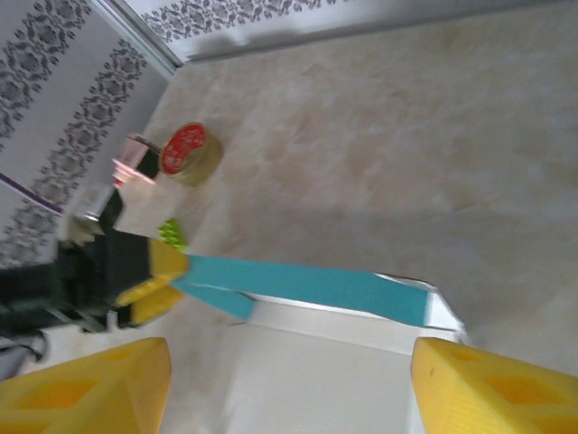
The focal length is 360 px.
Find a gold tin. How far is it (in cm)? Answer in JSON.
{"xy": [191, 155], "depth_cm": 53.6}
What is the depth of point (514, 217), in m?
0.321
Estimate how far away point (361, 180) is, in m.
0.417
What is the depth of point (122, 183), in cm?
67.1
